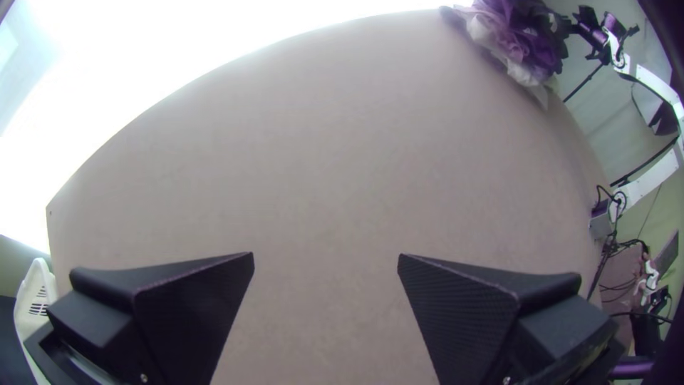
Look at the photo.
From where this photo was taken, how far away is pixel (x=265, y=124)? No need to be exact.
30 cm
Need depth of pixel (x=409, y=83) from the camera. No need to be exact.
34 cm
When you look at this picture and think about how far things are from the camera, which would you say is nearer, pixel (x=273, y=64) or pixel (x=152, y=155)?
Pixel (x=152, y=155)
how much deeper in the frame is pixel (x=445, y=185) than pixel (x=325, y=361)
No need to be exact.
8 cm
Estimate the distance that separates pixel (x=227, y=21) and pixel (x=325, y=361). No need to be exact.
56 cm
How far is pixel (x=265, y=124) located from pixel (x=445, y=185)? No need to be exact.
24 cm
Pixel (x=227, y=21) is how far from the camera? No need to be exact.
36 cm
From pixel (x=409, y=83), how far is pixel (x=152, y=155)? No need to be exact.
39 cm
